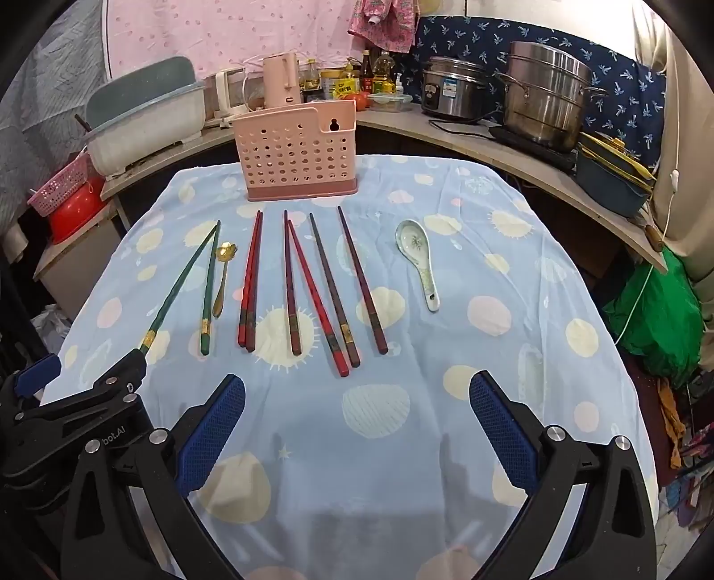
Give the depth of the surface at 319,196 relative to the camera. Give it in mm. About 409 mm.
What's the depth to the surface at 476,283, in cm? About 27.4 cm.
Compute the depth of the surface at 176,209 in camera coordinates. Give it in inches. About 16.1 in.
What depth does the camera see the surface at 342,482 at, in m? About 0.151 m.
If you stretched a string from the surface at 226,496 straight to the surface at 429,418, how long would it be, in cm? About 15.4 cm.
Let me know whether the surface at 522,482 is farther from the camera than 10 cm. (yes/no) No.
